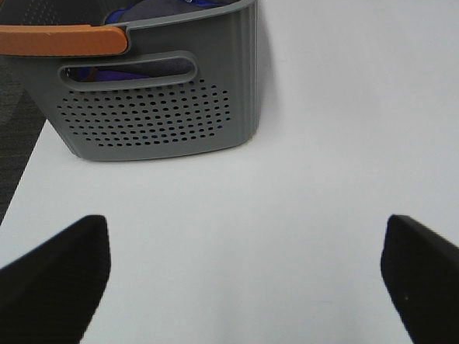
fingers to the grey basket at (156,119) how far
(1) 43 inches
(2) 11 inches
(3) 22 inches
(4) 6 inches
Answer: (2)
